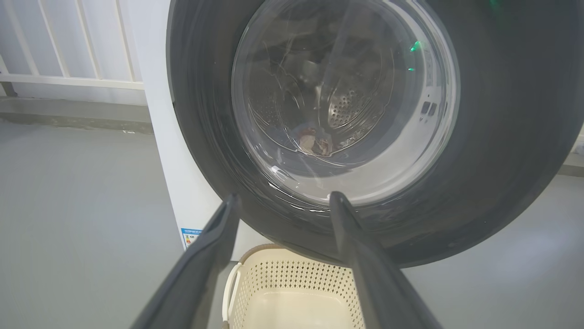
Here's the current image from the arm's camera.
<question>How far is the surface at (414, 39) from me, looking through this camera? Give it in cm. Format: JSON</question>
<answer>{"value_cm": 33.3}</answer>
<question>I want to know how far the surface at (256, 18) is from the camera. Give it in cm. Format: JSON</question>
<answer>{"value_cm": 30.5}</answer>
<question>The surface at (86, 264) and the surface at (436, 19): which one is nearer to the camera? Format: JSON</question>
<answer>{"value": "surface at (436, 19)"}</answer>
<question>Can you tell how far the surface at (112, 53) is from the camera? Give it in cm. Format: JSON</question>
<answer>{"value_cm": 90.3}</answer>
<question>Camera distance of the surface at (77, 315)? Give it in cm. Format: JSON</question>
<answer>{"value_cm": 44.6}</answer>
<question>From the surface at (436, 19), how far is the surface at (112, 53)? Give it in cm. Format: JSON</question>
<answer>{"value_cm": 116.5}</answer>
